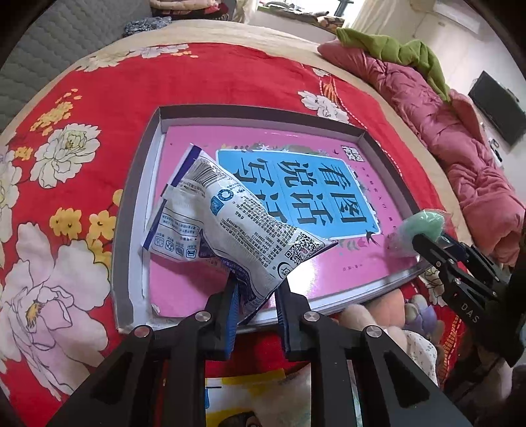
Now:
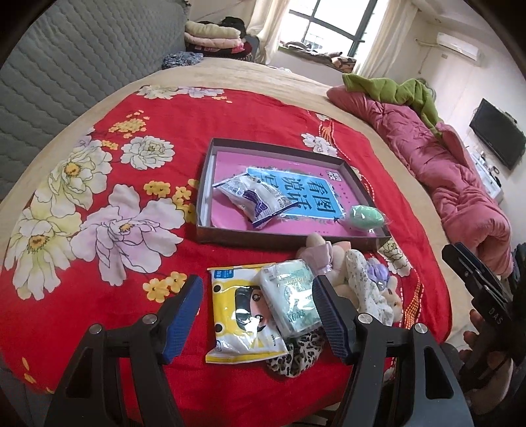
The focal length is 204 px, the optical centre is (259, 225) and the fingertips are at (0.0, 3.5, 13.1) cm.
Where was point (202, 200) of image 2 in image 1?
[129, 243]
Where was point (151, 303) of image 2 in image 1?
out of view
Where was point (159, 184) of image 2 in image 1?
[67, 214]
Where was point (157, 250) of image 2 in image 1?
[79, 359]
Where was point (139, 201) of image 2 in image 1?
[50, 248]
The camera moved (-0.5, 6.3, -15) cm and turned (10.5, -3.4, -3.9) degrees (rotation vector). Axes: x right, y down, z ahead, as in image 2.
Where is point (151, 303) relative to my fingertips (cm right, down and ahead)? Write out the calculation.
Match in image 1: out of view, so can't triangulate
Depth ~ 17.4 cm
Right of the camera ~ -10.9 cm
Down from the camera ~ 7.9 cm
From the fingertips = (right, down, depth) - fingertips = (-10.9, 7.9, 17.4) - (0.0, 3.5, 13.1) = (-10.9, 4.4, 4.3) cm
Is that point where the fingertips would close? no
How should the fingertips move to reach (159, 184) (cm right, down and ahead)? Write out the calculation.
Match in image 1: (67, 214)
Lens distortion: too large to triangulate
Depth ~ 27.2 cm
Right of the camera ~ -14.8 cm
Down from the camera ~ -6.1 cm
From the fingertips = (right, down, depth) - fingertips = (-14.8, -6.1, 27.2) - (0.0, 3.5, 13.1) = (-14.8, -9.6, 14.1) cm
Is that point where the fingertips would close? no
